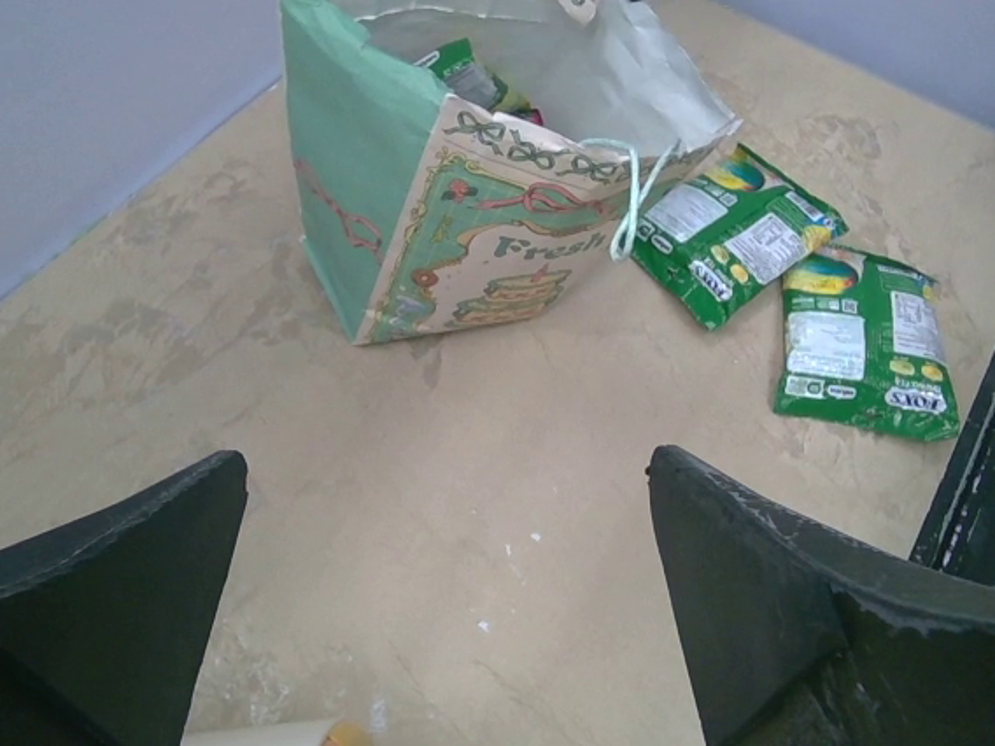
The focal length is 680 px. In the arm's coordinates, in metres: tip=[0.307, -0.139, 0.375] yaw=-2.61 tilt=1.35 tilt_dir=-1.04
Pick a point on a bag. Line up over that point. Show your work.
Bag: pixel (452, 216)
Going straight down, the gripper lands at: (462, 647)
Offset right in the picture ~ -0.007 m
Offset up in the picture ~ 0.223 m
Picture right, in the arm's axes = (cos(yaw), sin(yaw)) = (cos(-2.61), sin(-2.61)) = (-0.862, -0.507)
Picture up, in the arm's axes = (-sin(yaw), cos(yaw)) = (0.507, -0.862)
Move = offset right * picture right + offset up * picture up = -0.007 * (-0.862, -0.507) + 0.223 * (0.507, -0.862) = (0.119, -0.189) m
Target = tip + move = (0.307, -0.139) + (0.119, -0.189) = (0.426, -0.328) m
Distance to move = sqrt(0.119**2 + (-0.189)**2) = 0.223 m
Already lined up (within 0.02 m)? 0.223 >= 0.02, so no
